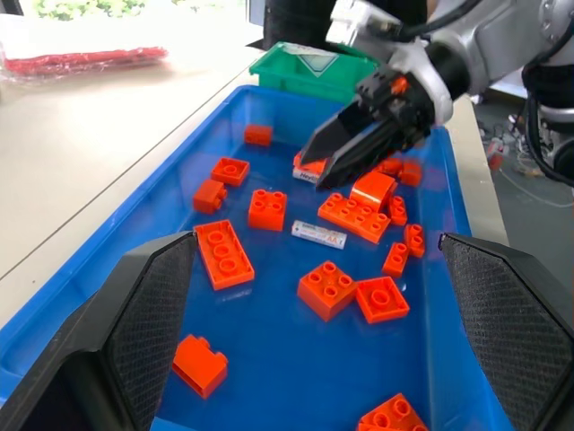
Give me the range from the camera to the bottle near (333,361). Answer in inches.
Not found
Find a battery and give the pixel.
(319,235)
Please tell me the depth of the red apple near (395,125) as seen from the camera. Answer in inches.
Red apple not visible
